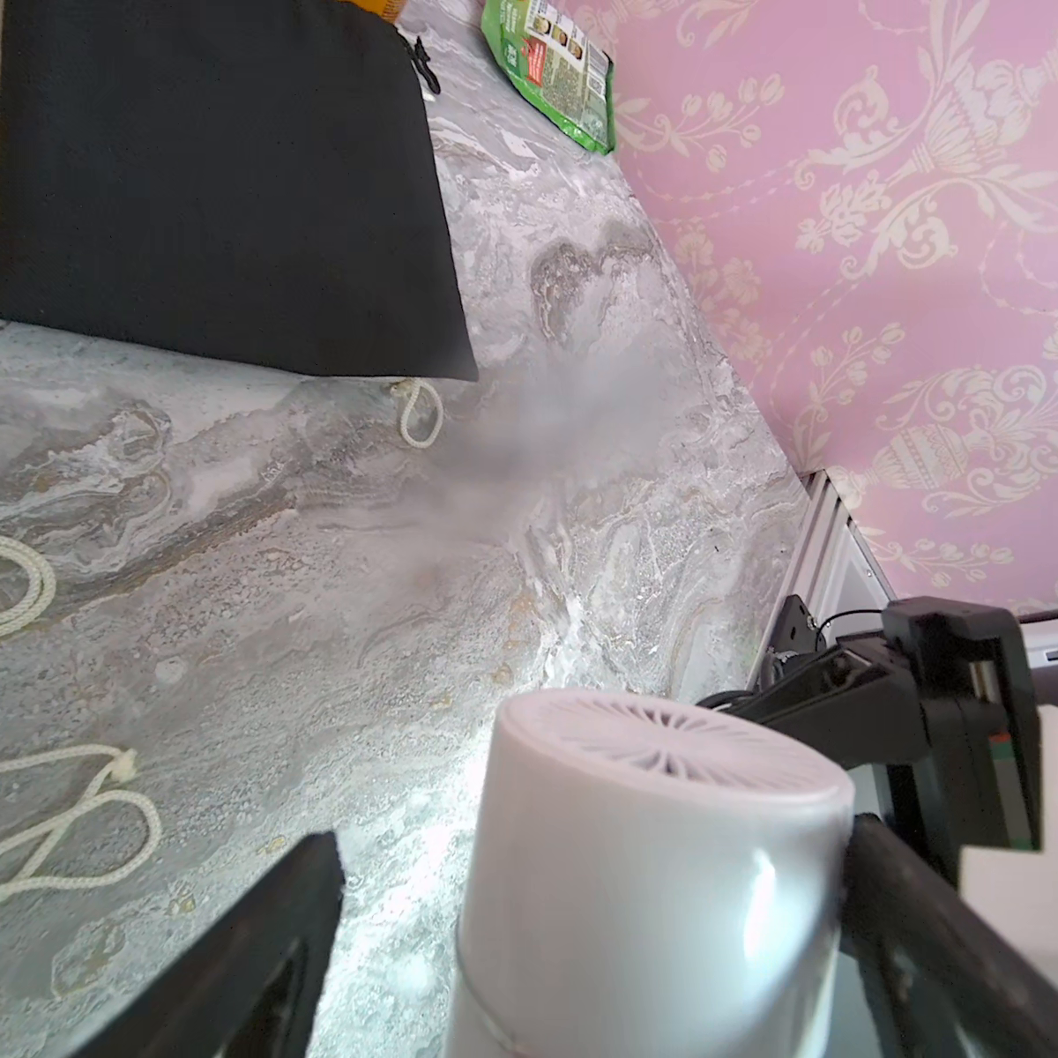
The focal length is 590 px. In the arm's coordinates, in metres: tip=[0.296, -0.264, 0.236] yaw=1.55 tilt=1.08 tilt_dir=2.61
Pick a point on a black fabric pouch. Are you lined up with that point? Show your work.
Black fabric pouch: pixel (222, 218)
Spot straight below the gripper: (595, 855)
Error right in the image ≈ -0.063 m
Error up in the image ≈ 0.253 m
Image right, in the arm's axes = (cos(yaw), sin(yaw)) = (cos(1.55), sin(1.55)) = (0.021, 1.000)
Image up, in the arm's axes = (-sin(yaw), cos(yaw)) = (-1.000, 0.021)
Move = error right × image right + error up × image up = -0.063 × (0.021, 1.000) + 0.253 × (-1.000, 0.021) = (-0.254, -0.058) m
New position = tip + move = (0.296, -0.264) + (-0.254, -0.058) = (0.042, -0.322) m
Length of the move = √((-0.254)² + (-0.058)²) = 0.261 m
Lined up (within 0.02 m)? 0.261 ≥ 0.02, so no
